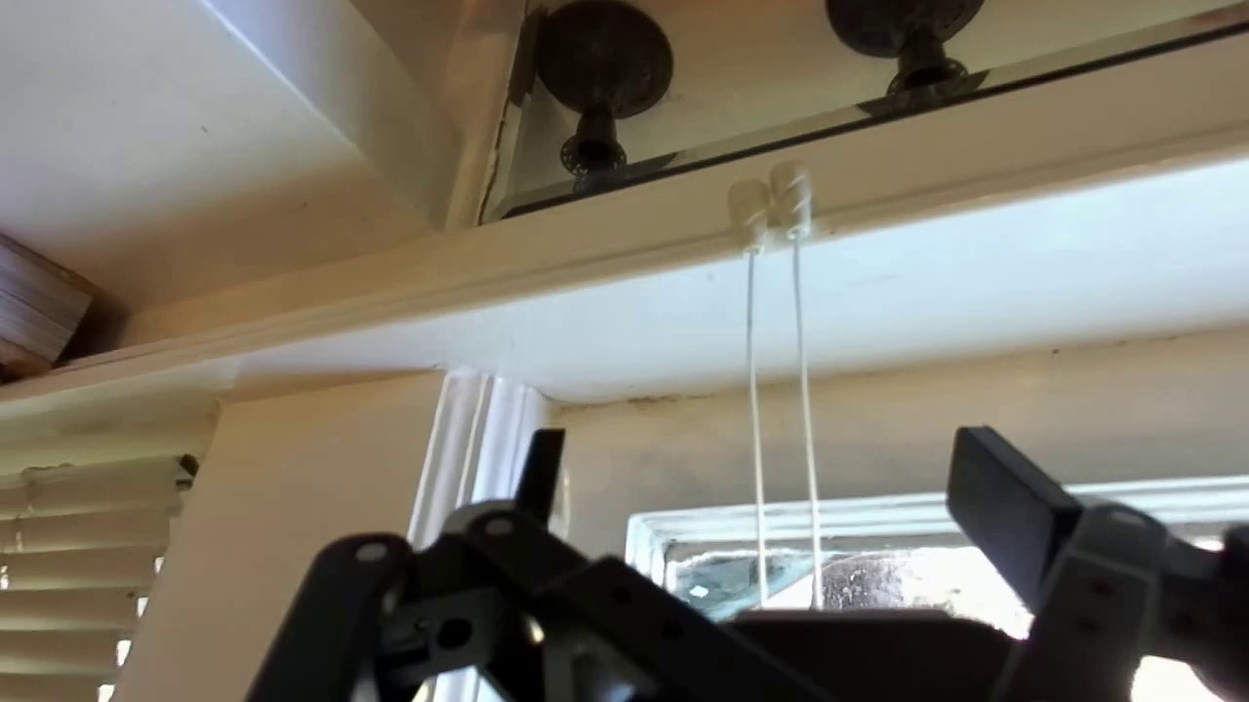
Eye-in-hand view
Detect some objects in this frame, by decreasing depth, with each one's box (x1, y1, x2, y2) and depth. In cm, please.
dark metal candlestick: [536, 0, 673, 177], 46.2 cm
white window blind: [0, 457, 189, 702], 35.4 cm
white framed window: [626, 477, 1249, 702], 25.8 cm

